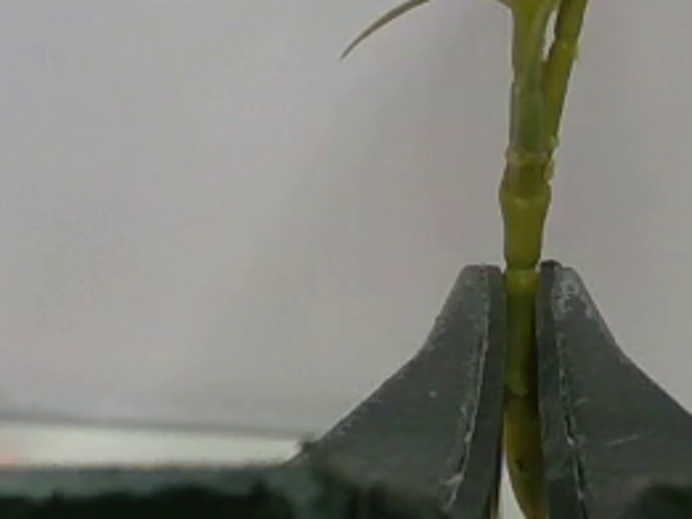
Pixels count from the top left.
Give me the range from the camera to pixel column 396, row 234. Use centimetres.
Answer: 64.0 centimetres
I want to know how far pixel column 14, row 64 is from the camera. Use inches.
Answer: 26.1 inches
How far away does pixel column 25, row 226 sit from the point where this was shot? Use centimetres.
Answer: 73.9 centimetres
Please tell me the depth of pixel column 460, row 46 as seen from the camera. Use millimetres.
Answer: 556 millimetres
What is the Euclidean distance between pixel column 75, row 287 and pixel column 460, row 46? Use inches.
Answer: 13.5 inches
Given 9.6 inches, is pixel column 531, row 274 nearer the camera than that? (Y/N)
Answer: Y
